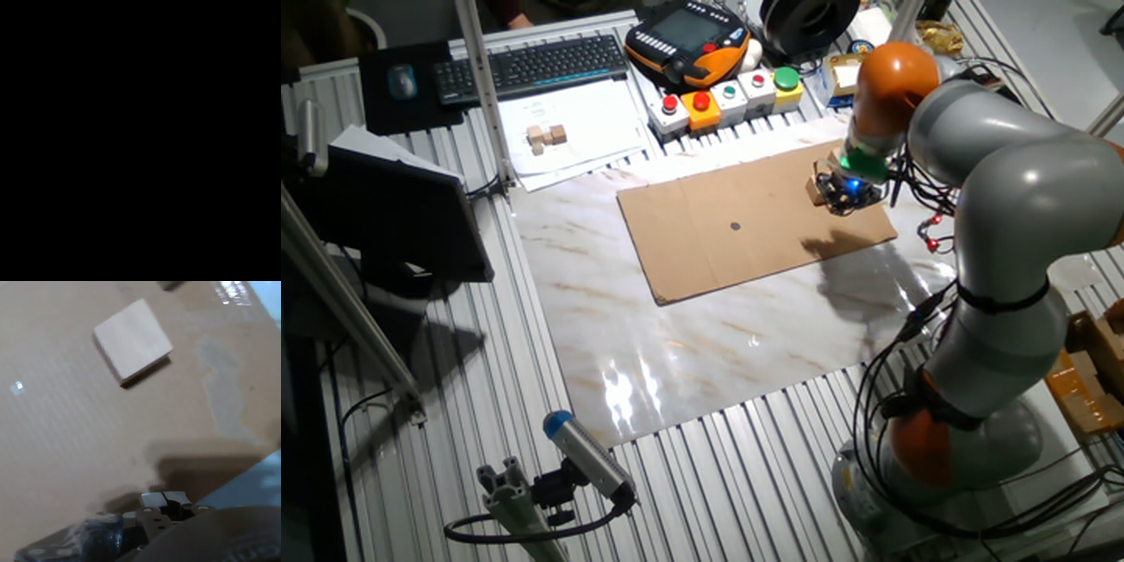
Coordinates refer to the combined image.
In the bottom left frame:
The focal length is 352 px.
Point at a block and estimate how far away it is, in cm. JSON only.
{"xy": [132, 340], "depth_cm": 28.9}
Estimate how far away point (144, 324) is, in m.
0.289
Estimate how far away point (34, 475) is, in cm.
33.9
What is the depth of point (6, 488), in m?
0.339
